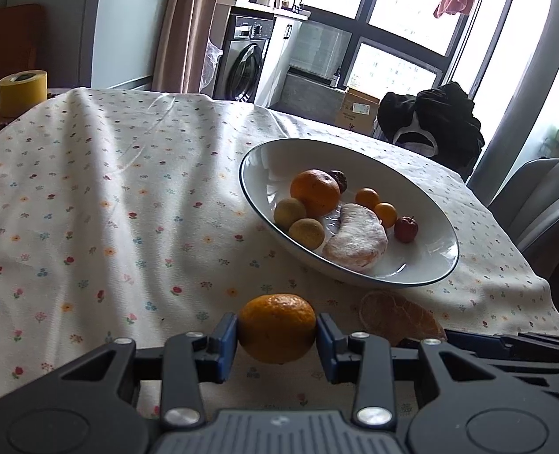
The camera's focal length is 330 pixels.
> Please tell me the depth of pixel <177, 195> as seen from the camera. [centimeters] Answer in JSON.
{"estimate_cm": 28.1}
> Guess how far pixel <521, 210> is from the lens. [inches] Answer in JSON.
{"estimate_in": 39.9}
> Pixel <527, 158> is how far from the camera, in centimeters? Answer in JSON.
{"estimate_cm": 106.8}
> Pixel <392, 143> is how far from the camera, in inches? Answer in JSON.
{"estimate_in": 48.3}
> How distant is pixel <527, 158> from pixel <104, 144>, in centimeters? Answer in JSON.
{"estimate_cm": 146.1}
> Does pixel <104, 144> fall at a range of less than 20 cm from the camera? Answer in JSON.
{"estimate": false}
